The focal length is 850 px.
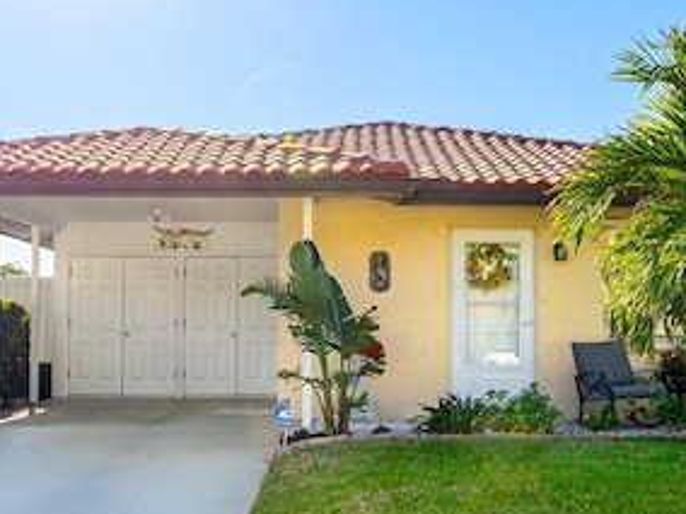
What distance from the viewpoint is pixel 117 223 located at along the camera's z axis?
14.6 metres

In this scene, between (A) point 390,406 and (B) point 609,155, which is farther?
(A) point 390,406

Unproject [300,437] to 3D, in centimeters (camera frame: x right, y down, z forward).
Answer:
(-46, 201, 954)

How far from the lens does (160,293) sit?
14651 mm

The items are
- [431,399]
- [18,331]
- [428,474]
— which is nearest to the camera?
[428,474]

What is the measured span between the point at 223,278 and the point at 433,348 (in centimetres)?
489

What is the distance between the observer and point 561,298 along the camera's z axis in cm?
1099

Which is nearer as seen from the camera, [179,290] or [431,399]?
[431,399]

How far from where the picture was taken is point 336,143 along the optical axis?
14.0 meters

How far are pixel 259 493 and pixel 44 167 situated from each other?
15.3 ft

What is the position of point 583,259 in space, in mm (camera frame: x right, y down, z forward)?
(3166, 30, 11044)

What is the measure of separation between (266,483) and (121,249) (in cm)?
792

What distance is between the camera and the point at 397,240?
11009 millimetres

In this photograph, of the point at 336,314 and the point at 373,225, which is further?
the point at 373,225

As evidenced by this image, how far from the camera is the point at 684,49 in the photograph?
7390 millimetres

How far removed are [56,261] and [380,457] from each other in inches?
339

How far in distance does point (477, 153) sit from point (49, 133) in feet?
20.9

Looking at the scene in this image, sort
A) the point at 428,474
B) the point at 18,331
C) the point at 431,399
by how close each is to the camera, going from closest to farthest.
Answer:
the point at 428,474
the point at 431,399
the point at 18,331

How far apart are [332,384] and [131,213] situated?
5498 millimetres

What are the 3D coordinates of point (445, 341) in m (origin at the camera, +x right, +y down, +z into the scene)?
(1.34, 1.09, 10.99)

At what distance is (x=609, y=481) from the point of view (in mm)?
7140

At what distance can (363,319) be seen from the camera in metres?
9.26

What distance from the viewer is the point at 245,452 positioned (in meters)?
9.27
